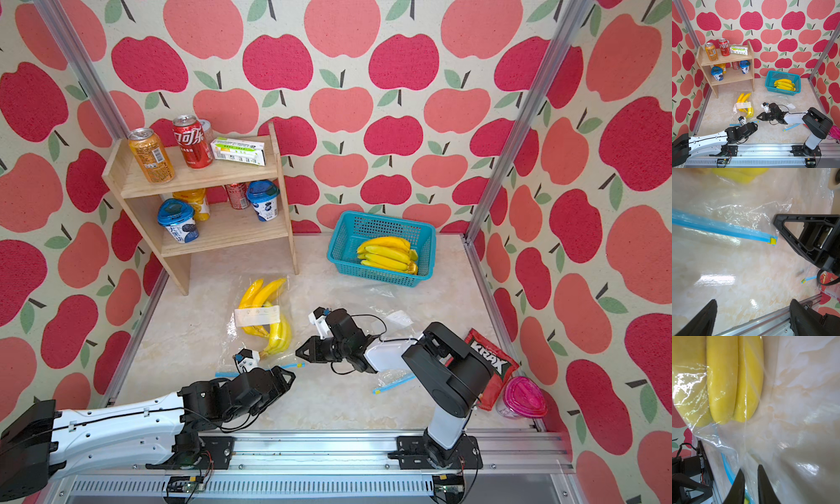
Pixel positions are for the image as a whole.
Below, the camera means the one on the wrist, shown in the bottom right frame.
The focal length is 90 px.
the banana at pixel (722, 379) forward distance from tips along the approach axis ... 3.4 centimeters.
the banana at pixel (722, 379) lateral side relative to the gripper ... Left.
